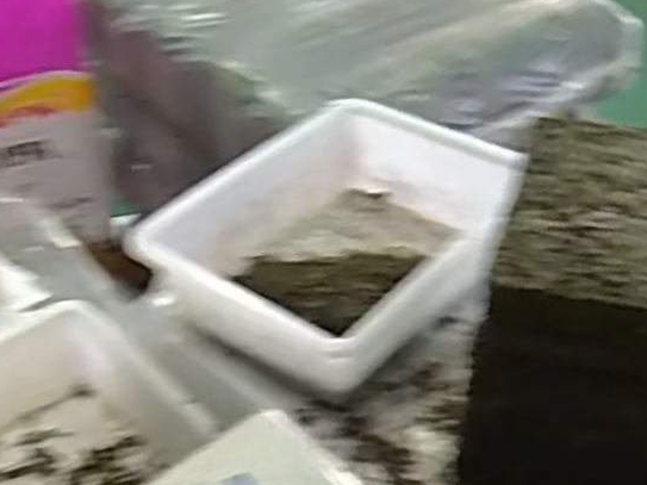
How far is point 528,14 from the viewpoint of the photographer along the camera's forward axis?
1.541 metres

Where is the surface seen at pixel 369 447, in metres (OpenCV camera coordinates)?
(0.042, 0.185, 0.781)

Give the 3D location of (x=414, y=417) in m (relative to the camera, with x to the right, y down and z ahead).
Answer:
(0.086, 0.166, 0.819)

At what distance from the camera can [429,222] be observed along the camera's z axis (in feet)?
3.358

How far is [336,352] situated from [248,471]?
151mm

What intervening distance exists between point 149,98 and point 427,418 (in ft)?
3.723

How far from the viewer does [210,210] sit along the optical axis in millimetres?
932

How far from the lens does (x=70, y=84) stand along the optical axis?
5.674 ft

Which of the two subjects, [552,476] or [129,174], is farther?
[129,174]

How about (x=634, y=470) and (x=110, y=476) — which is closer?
(x=634, y=470)

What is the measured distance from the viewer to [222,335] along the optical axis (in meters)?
0.876

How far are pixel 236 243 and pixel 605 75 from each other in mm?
894

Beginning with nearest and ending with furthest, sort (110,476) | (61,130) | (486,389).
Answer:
(486,389) → (110,476) → (61,130)

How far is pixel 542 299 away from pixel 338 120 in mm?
517

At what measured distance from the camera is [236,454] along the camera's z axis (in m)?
0.646

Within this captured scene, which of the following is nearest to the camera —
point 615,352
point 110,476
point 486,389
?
point 615,352

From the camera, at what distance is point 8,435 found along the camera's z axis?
3.213 feet

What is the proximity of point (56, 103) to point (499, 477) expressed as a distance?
4.180ft

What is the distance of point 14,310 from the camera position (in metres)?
1.124

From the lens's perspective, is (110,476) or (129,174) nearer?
(110,476)

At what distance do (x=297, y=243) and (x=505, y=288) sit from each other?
451 mm

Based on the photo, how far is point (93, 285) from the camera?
123.7 cm

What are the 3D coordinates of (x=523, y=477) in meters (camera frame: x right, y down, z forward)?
(0.167, 0.195, 0.712)
